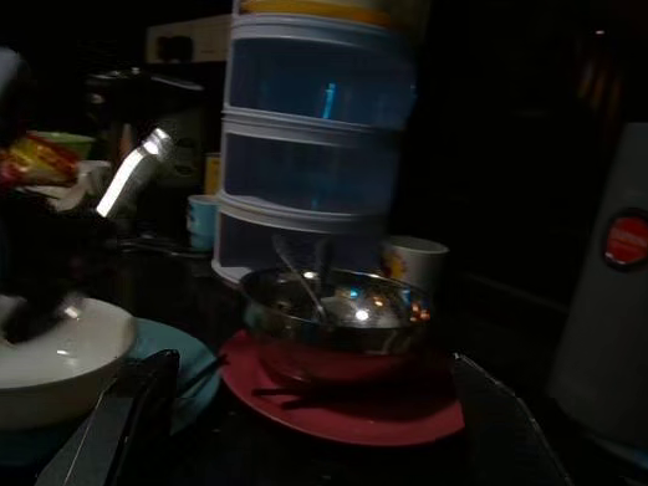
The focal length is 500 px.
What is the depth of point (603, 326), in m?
0.388
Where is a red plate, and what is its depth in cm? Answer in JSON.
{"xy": [418, 415], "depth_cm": 38.7}
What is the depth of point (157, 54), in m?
1.072
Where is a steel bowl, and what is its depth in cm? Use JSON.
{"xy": [371, 330], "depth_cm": 35.6}
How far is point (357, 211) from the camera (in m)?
0.588
